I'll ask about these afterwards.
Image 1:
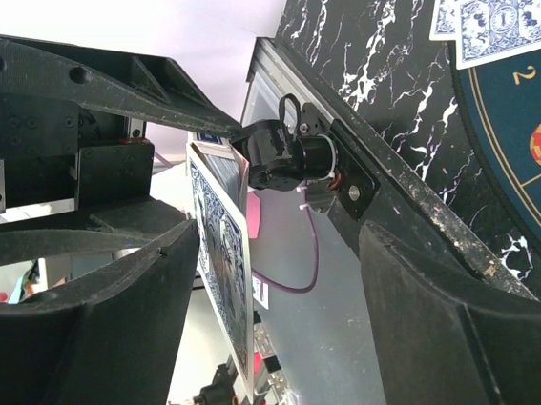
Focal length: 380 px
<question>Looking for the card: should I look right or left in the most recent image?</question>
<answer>right</answer>
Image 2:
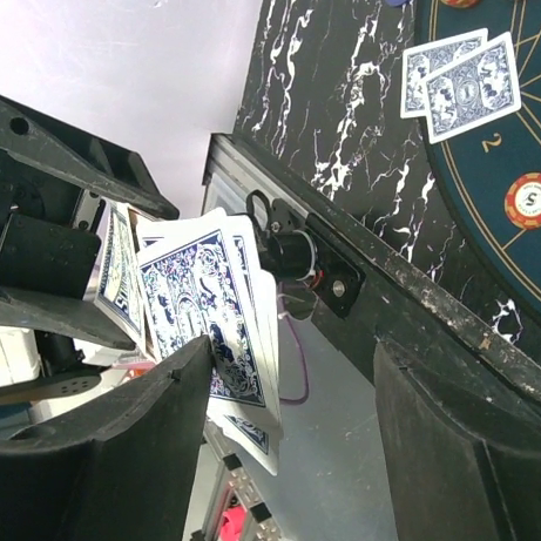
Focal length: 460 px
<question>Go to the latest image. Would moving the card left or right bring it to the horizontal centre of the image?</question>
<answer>left</answer>
